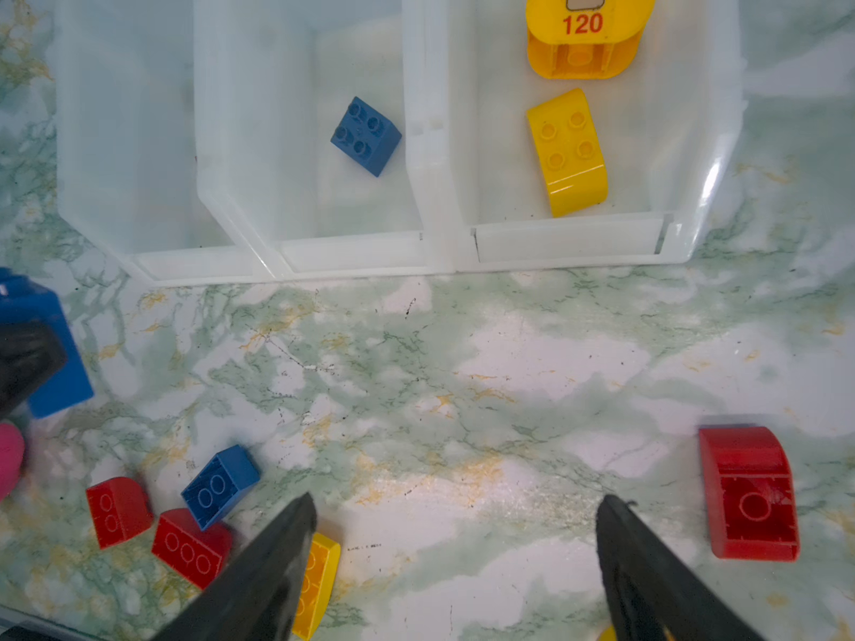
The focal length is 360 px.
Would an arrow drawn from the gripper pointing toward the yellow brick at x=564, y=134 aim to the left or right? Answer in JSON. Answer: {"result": "right"}
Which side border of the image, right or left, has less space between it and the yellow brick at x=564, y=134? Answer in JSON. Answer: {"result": "right"}
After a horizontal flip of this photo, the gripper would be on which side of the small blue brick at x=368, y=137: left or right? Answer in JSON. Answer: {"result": "left"}
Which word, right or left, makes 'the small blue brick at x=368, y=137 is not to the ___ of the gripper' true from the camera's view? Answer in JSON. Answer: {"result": "right"}
